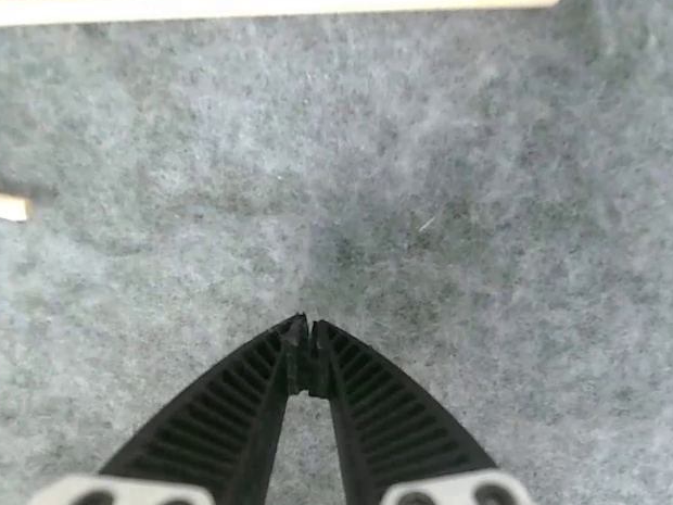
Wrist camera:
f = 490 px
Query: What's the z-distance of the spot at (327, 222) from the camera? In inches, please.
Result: 5.0
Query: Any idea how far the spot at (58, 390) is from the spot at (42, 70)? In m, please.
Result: 0.081
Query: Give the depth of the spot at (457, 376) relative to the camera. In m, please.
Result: 0.139
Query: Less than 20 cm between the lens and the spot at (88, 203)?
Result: yep
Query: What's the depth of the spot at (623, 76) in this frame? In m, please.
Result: 0.121
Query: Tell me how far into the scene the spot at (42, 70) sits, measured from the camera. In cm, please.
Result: 11.4
